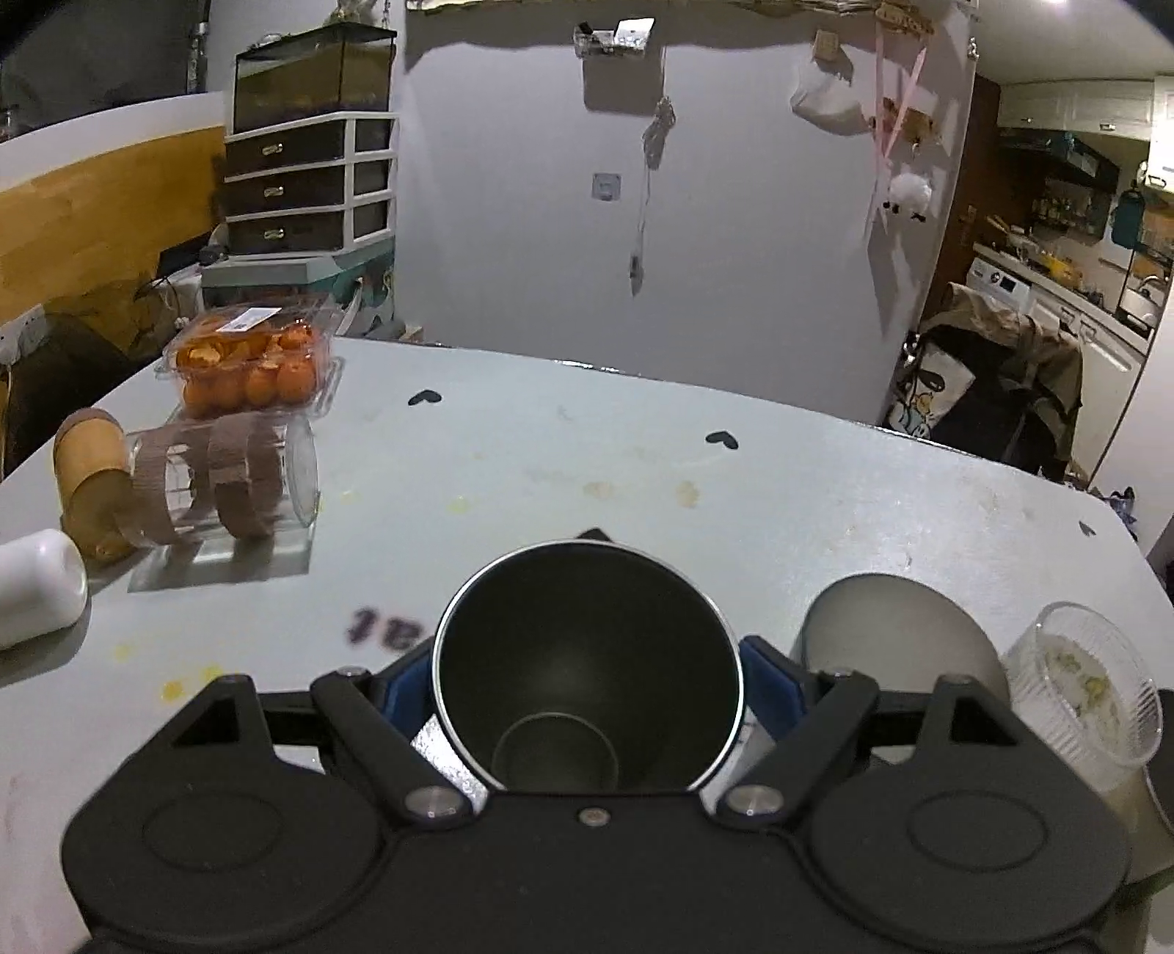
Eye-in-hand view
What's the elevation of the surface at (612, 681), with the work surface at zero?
8.2 cm
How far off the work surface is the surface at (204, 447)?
7.1 cm
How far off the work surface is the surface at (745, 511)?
0.0 cm
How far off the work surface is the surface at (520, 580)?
11.0 cm
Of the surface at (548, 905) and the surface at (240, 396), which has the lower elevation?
the surface at (240, 396)
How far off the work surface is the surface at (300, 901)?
16.2 cm
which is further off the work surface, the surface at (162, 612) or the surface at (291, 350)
the surface at (291, 350)
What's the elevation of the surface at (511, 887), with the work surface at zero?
16.1 cm
